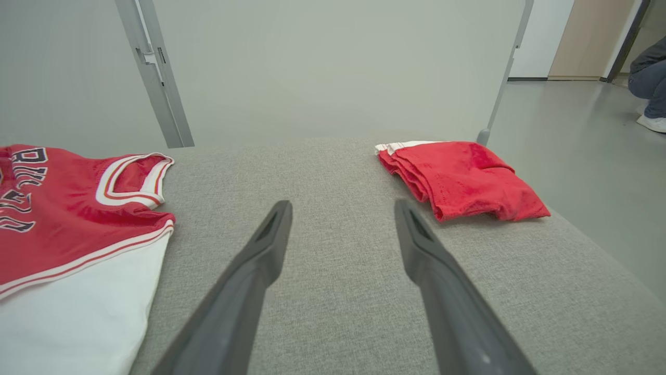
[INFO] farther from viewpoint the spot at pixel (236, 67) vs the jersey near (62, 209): The spot at pixel (236, 67)
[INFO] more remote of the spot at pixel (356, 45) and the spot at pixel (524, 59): The spot at pixel (524, 59)
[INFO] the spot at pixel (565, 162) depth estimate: 1677 millimeters
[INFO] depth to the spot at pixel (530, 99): 2749 millimeters
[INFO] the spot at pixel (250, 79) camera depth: 682 millimeters
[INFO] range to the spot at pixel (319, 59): 687 millimeters
